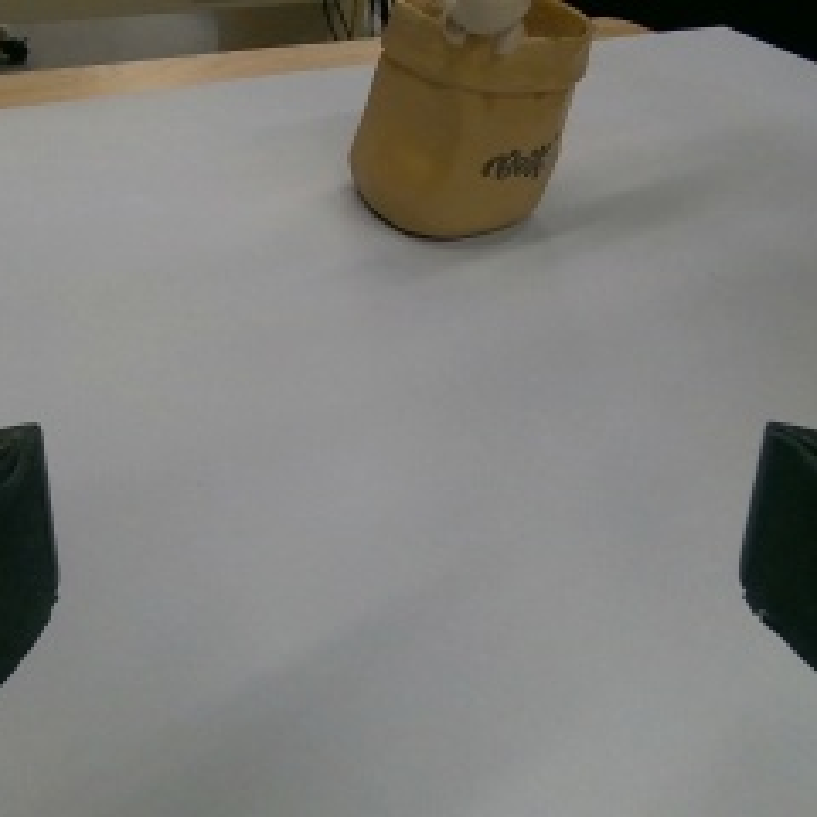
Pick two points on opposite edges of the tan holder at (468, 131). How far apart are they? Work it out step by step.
True size: about 7.5 cm
Edge pixels: (371, 87), (558, 138)
Apparent size = sqrt((558 - 371)^2 + (138 - 87)^2) = 194 px
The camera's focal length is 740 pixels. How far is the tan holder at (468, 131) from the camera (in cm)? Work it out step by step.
Distance = focal length * true size / apparent size = 740 * 7.5 / 194 = 28.6 cm
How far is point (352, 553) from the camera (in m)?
0.183
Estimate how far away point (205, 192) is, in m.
0.307
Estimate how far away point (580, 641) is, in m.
0.171
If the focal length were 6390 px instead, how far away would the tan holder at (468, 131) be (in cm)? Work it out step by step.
Distance = focal length * true size / apparent size = 6390 * 7.5 / 194 = 247.0 cm
